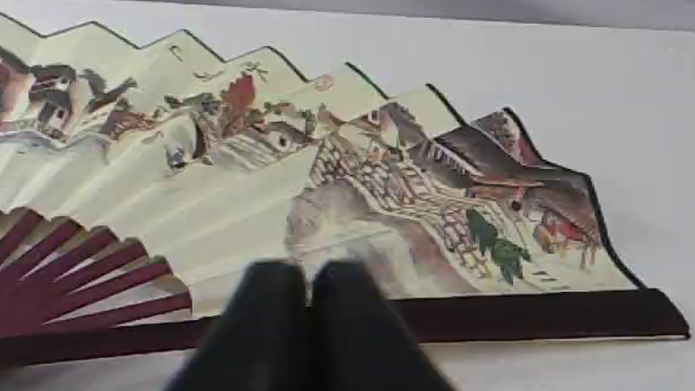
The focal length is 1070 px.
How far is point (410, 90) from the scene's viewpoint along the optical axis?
0.609 metres

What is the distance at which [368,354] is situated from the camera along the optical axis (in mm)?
95

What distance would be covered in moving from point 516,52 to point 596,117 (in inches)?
3.36

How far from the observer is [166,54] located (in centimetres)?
61.4

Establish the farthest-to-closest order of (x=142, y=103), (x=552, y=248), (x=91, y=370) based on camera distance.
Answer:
(x=142, y=103)
(x=552, y=248)
(x=91, y=370)

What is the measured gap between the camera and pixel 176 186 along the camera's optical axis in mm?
481

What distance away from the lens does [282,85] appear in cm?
58.6

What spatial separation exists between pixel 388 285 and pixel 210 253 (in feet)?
0.238

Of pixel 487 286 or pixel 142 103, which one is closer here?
pixel 487 286

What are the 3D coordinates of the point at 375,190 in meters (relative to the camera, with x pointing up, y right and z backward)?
(0.002, 0.012, -0.478)

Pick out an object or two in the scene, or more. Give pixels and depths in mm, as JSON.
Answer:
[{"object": "fan", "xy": [38, 188], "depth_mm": 477}]

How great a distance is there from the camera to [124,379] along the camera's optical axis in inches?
16.01

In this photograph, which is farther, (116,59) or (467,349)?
(116,59)

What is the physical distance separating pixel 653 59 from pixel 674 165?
0.128 meters

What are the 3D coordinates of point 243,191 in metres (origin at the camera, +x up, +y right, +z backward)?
(0.002, -0.046, -0.476)

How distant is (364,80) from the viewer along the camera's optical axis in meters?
0.597

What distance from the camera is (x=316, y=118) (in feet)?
1.792

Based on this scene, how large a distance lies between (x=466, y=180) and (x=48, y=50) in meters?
0.262
